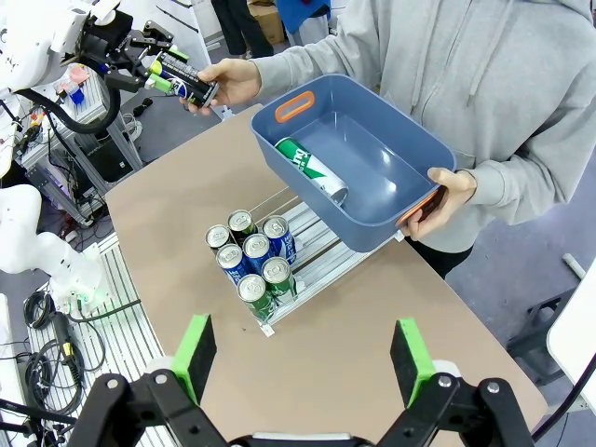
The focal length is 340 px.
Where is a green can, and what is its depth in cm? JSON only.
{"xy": [253, 292], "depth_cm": 57.8}
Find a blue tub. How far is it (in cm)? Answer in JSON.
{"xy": [367, 142], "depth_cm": 55.6}
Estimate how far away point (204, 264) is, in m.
0.780
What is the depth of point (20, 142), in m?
1.395
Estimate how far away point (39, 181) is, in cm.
152.6
